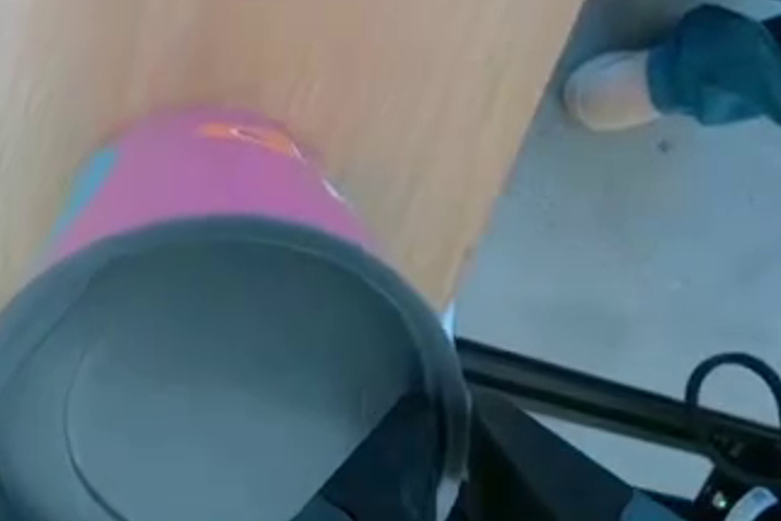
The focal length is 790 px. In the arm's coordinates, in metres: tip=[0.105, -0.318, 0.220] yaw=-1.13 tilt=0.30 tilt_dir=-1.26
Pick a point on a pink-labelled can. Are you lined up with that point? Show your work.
Pink-labelled can: pixel (192, 367)
Going straight down, the gripper lands at: (307, 245)
Error right in the picture ≈ -0.031 m
Error up in the picture ≈ 0.006 m (measured in the arm's xy plane; from this camera angle, the point appears below the landing spot)
Picture right, in the arm's axes = (cos(yaw), sin(yaw)) = (cos(-1.13), sin(-1.13)) = (0.427, -0.904)
Picture up, in the arm's axes = (-sin(yaw), cos(yaw)) = (0.904, 0.427)
Move = error right × picture right + error up × picture up = -0.031 × (0.427, -0.904) + 0.006 × (0.904, 0.427) = (-0.008, 0.031) m
Target = tip + move = (0.105, -0.318) + (-0.008, 0.031) = (0.097, -0.287) m
Length of the move = √((-0.008)² + 0.031²) = 0.032 m
Lined up (within 0.02 m)? 0.032 ≥ 0.02, so no
